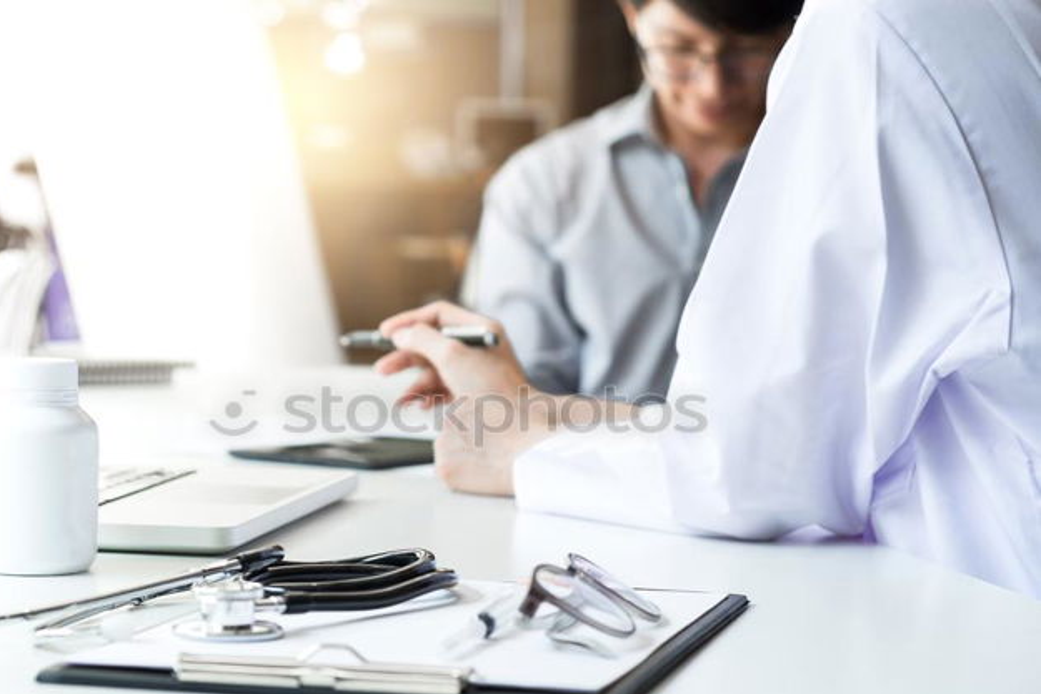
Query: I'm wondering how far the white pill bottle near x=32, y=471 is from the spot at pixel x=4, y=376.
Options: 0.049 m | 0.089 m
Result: 0.049 m
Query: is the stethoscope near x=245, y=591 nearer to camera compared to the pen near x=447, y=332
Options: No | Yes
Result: Yes
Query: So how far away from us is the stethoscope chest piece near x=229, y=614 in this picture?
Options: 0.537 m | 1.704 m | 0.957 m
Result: 0.957 m
